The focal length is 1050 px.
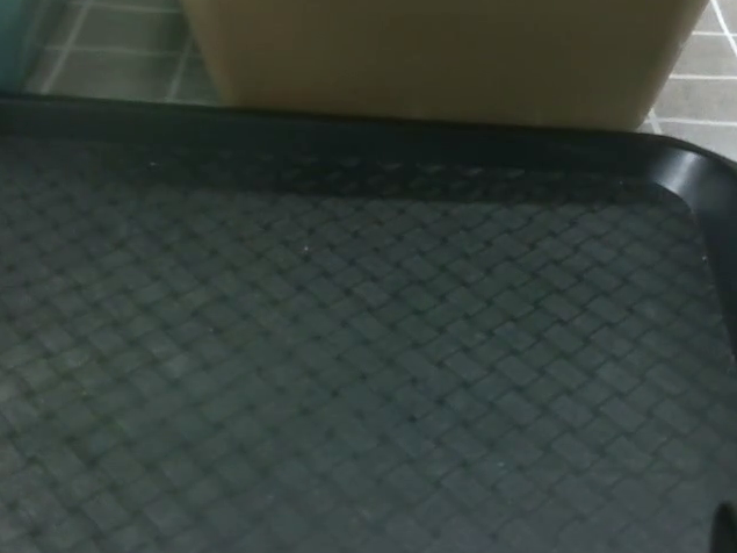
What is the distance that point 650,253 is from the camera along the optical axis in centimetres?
33.3

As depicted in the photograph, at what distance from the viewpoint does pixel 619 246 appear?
0.337 metres

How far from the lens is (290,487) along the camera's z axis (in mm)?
268

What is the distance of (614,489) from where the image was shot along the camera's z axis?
0.264 metres

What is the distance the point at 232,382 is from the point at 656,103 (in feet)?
0.688

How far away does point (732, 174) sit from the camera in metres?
0.330

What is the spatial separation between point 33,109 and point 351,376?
0.537ft

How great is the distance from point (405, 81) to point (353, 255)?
0.242ft

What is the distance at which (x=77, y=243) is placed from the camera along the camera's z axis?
0.343 meters

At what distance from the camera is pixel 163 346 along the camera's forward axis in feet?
1.009

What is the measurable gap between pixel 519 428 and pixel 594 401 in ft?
0.079

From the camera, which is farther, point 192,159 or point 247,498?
point 192,159

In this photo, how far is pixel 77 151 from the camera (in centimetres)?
37.9

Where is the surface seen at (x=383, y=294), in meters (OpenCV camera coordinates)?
(0.005, 0.006, 0.322)

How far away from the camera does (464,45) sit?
357 millimetres

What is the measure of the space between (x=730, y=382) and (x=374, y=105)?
0.542ft

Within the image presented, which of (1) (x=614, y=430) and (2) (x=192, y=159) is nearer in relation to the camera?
(1) (x=614, y=430)

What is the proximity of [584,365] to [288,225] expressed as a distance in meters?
0.109

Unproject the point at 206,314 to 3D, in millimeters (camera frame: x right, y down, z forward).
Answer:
(-48, 11, 318)

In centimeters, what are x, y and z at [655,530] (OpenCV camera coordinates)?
(7.1, 6.3, 25.5)

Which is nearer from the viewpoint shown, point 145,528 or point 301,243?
point 145,528
